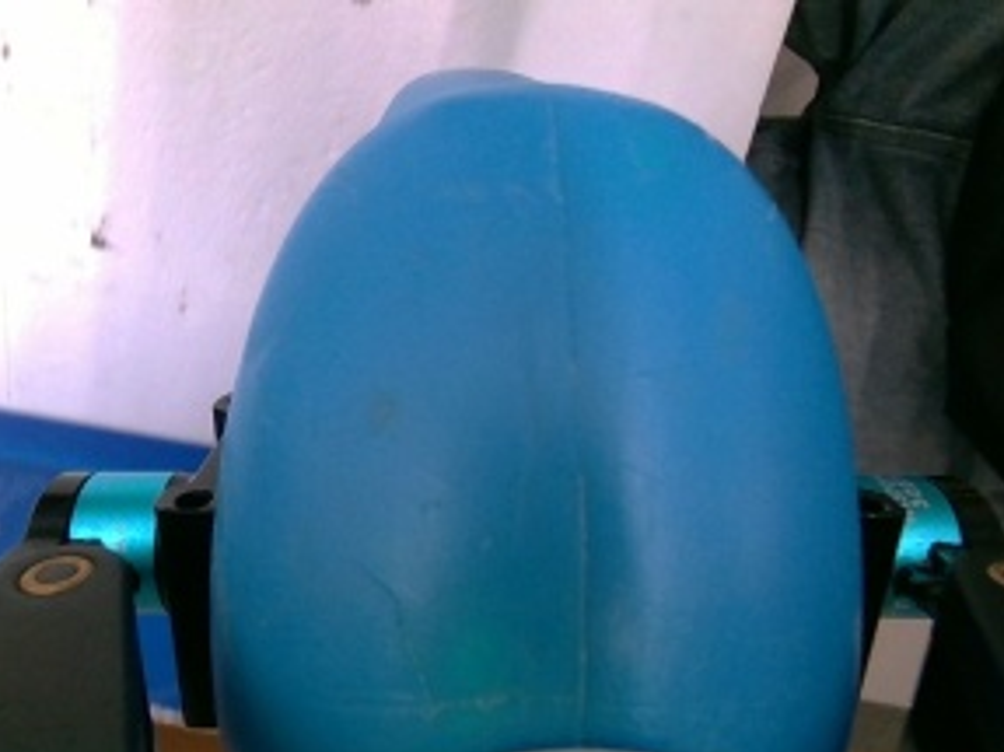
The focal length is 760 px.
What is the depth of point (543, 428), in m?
0.065
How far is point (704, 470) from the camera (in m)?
0.065
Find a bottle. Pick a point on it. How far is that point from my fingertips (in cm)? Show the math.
Where the fingertips would meet: at (492, 470), depth ≈ 11.4 cm
Bottle: at (533, 459), depth ≈ 6.4 cm
Ahead = object depth − fingertip depth = 6.4 − 11.4 = -5.0 cm
Right of the fingertips ≈ -0.1 cm
Down from the fingertips ≈ -0.4 cm
Distance = √(ahead² + right² + down²) = √((-5.0)² + (-0.1)² + (-0.4)²) = 5.0 cm
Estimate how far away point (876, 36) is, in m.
0.387
